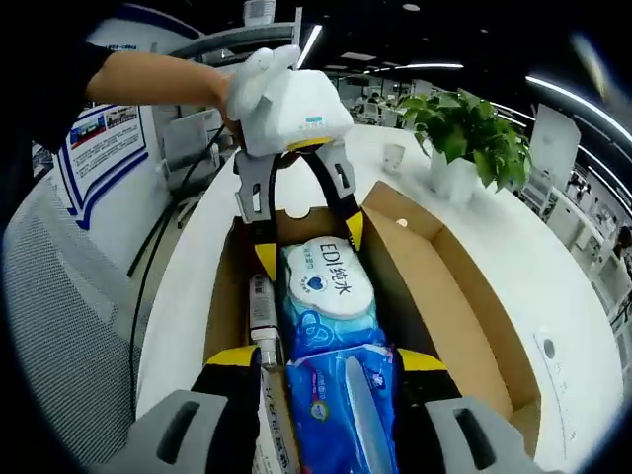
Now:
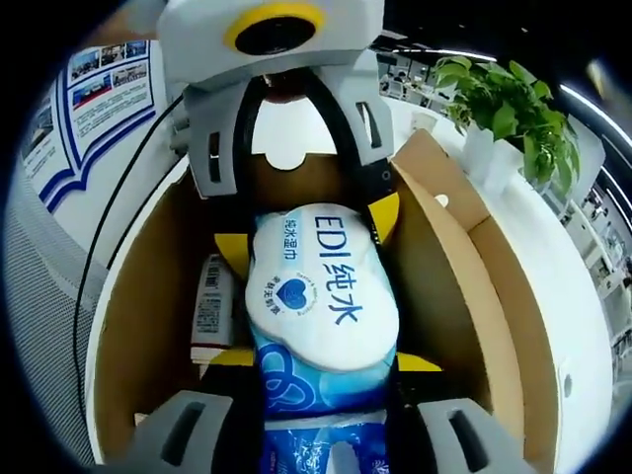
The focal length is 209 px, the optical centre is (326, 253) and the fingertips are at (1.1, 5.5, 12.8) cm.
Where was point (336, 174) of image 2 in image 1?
[328, 218]
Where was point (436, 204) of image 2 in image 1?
[397, 227]
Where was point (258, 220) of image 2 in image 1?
[286, 250]
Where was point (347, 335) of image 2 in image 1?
[346, 300]
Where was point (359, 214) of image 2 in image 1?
[346, 240]
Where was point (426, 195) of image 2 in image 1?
[387, 222]
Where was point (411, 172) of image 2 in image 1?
[377, 208]
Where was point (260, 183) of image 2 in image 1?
[283, 227]
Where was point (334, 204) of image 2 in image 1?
[329, 236]
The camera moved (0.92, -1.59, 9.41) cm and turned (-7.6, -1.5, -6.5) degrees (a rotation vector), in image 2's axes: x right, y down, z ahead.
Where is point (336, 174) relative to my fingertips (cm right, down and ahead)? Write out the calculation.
Same point in image 1: (328, 218)
Lens distortion: too large to triangulate
Depth by eye: about 14.0 cm
Right of the camera: about 0.7 cm
Down from the camera: about -5.6 cm
Offset = (right, down, depth) - fingertips = (0.7, -5.6, 14.0) - (1.1, 5.5, 12.8) = (-0.4, -11.1, 1.2) cm
Would the fingertips close on that exact spot? no
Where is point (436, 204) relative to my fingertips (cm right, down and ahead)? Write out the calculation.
Same point in image 1: (397, 227)
Lens distortion: too large to triangulate
Depth by eye: about 15.3 cm
Right of the camera: about 9.2 cm
Down from the camera: about -4.0 cm
Offset = (right, down, depth) - fingertips = (9.2, -4.0, 15.3) - (1.1, 5.5, 12.8) = (8.1, -9.5, 2.5) cm
Would the fingertips close on that exact spot? no
